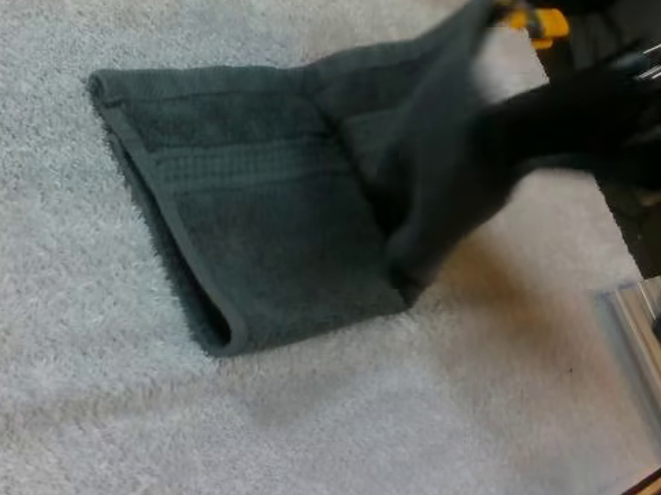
Measure how far point (383, 325) and point (566, 274) are from each other. [m] Number only. 0.185
Which is the more distant of point (19, 494) and point (566, 274)? point (566, 274)
Find the distance between point (257, 431) and the camera. [m] Number only. 0.343
Are the camera and point (383, 325) separated by more than 1 m? no
Camera-to-point (441, 202) range in m? Number only. 0.386
Give the 3D distance separating point (441, 202) and point (257, 431). [m] Number only. 0.134
What depth would a depth sensor at the camera report for point (280, 482) in m? Number only. 0.341
Point (602, 252) — depth in m? Number only. 0.593
